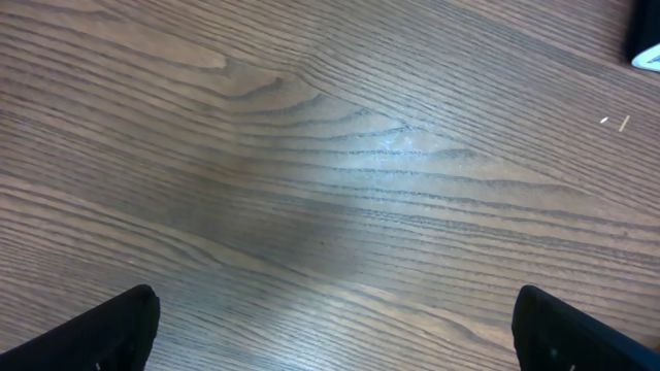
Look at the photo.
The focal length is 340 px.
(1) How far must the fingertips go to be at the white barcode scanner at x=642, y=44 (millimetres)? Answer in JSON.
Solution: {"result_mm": 291}
